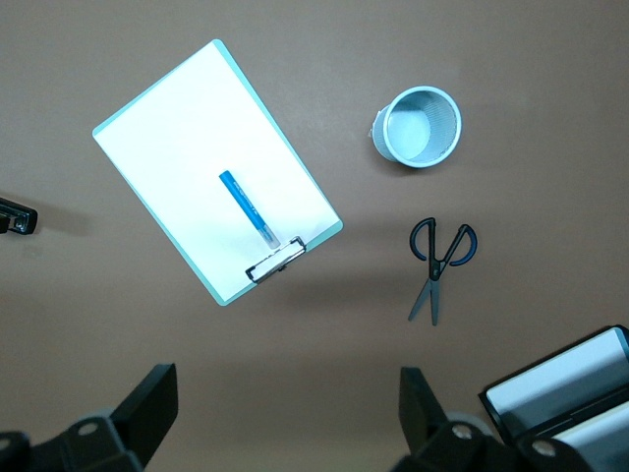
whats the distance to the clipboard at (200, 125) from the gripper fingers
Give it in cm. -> 44.7
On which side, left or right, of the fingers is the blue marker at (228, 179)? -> left
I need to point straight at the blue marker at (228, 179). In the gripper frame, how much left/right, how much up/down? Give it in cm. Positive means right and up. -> (-10.8, 9.7)
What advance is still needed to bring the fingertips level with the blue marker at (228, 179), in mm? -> 377
